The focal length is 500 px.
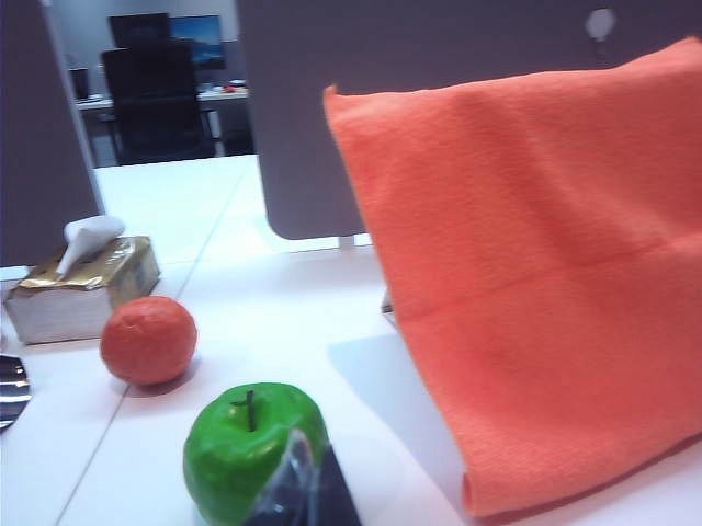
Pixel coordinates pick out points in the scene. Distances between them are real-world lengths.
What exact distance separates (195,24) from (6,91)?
11.085ft

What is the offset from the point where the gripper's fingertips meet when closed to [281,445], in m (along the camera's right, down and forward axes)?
(-0.031, 0.056, 0.162)

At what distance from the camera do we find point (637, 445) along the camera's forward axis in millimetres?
294

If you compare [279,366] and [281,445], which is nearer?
[281,445]

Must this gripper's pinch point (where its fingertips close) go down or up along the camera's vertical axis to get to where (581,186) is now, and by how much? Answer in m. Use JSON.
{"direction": "up", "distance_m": 0.085}

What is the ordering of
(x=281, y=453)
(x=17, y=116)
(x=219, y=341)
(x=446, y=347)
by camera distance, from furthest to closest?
(x=17, y=116)
(x=219, y=341)
(x=446, y=347)
(x=281, y=453)

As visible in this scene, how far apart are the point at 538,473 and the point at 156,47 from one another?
120.73 inches

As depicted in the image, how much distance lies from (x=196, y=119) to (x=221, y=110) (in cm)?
57.9

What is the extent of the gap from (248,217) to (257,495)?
2.044 feet

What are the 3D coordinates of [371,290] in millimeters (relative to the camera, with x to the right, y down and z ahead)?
(12, 30, 553)

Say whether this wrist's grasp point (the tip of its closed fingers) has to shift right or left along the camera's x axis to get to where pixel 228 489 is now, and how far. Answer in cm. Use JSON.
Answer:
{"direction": "left", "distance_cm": 5.6}

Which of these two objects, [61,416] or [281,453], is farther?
[61,416]

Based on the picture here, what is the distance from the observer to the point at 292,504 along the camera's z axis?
7.9cm

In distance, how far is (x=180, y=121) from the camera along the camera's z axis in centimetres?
295.7

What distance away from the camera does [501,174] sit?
11.57 inches

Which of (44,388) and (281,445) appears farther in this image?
(44,388)

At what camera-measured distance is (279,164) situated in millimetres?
610

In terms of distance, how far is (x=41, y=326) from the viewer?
49.0 centimetres

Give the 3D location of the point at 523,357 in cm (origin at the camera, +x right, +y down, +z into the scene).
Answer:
(9.8, 5.6, 29.8)

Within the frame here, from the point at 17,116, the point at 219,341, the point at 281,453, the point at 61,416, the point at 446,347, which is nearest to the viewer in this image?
the point at 281,453

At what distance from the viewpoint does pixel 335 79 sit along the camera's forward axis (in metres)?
0.574

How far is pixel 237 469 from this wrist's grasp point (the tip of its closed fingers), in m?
0.176

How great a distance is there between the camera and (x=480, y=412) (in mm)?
283

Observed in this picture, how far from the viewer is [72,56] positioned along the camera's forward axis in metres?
3.539

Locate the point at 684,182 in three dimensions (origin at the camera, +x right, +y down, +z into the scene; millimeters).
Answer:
(214, -54, 329)

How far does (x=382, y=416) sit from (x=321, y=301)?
196 millimetres

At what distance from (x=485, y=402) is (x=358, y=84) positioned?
417 millimetres
